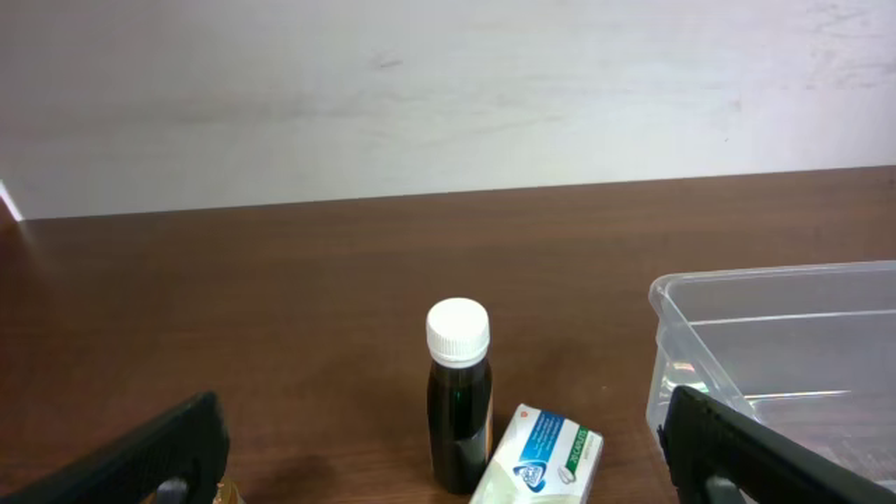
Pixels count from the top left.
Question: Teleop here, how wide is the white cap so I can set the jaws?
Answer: 1.1 inches

